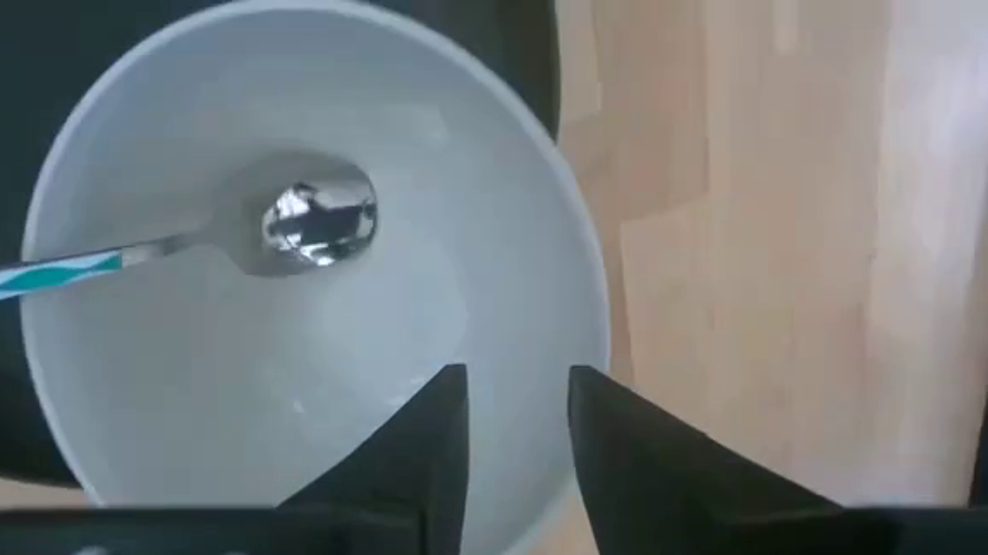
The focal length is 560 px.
(1) Can you tell me which way the gripper should slide sideways to line up with the silver spoon located at (320, 224)?
Solution: left
(2) Determine whether the gripper fingers lie to the left or right of the white bowl located at (260, 396) in image coordinates.
Solution: right
(3) If the white bowl located at (260, 396) were slid to the silver spoon located at (320, 224), which way would it move in the image, down or up?
Solution: up
(4) Does moving the gripper forward 2 inches result in the fingertips stopping short of the white bowl located at (260, 396)? Answer yes or no.
Solution: yes
